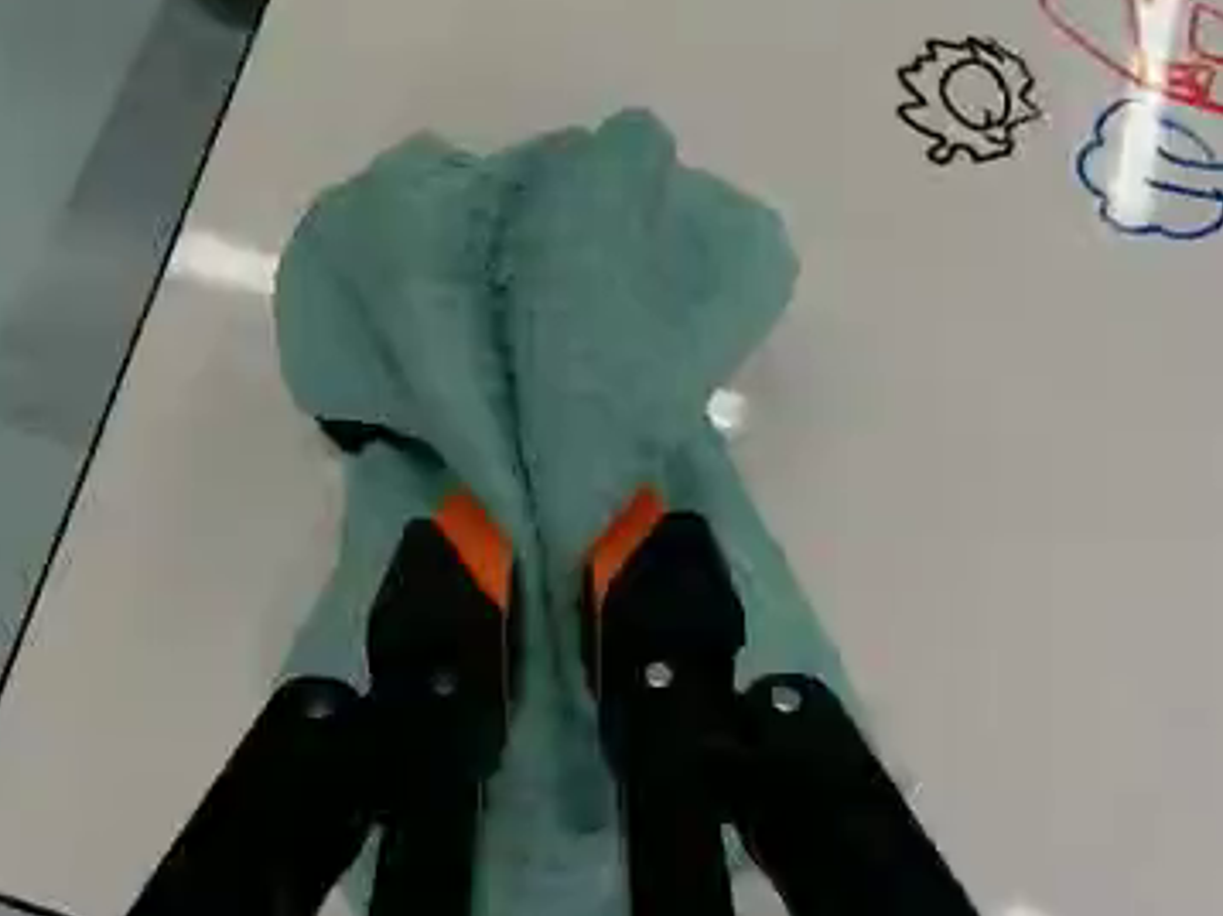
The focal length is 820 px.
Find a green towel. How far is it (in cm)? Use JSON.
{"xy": [531, 309], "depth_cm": 17.1}
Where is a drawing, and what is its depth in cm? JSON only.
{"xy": [965, 87], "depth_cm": 28.7}
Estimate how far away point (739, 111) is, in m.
0.284
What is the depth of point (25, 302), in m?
1.065
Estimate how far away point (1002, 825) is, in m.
0.220
